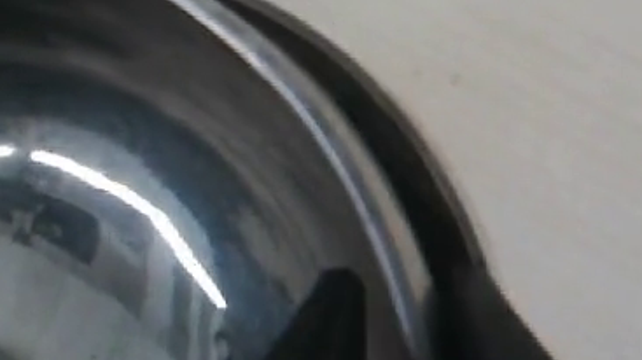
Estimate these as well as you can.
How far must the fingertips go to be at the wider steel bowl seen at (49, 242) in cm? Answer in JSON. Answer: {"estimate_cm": 6.6}
